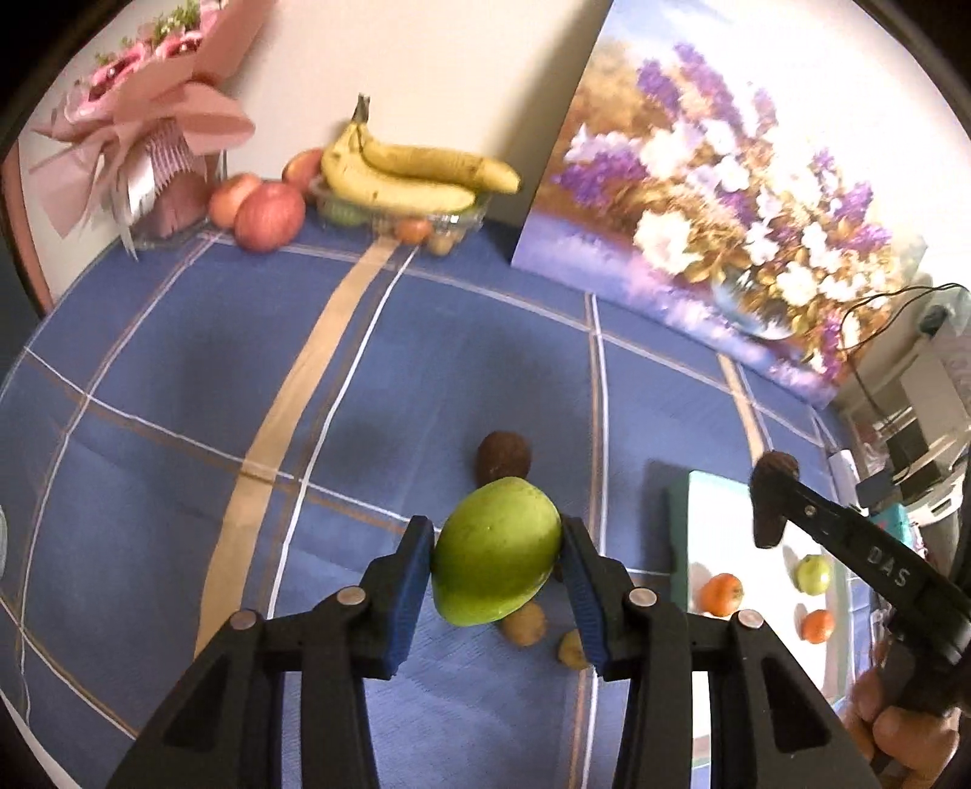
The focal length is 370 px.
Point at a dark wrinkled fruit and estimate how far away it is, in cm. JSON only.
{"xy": [504, 453], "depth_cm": 22.8}
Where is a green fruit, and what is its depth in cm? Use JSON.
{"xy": [497, 549], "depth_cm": 9.9}
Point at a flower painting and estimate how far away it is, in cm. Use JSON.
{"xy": [683, 204], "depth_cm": 30.2}
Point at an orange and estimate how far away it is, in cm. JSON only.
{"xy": [723, 593], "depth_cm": 21.5}
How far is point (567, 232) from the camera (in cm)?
34.5
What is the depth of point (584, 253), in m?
0.359
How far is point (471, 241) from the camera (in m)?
0.386
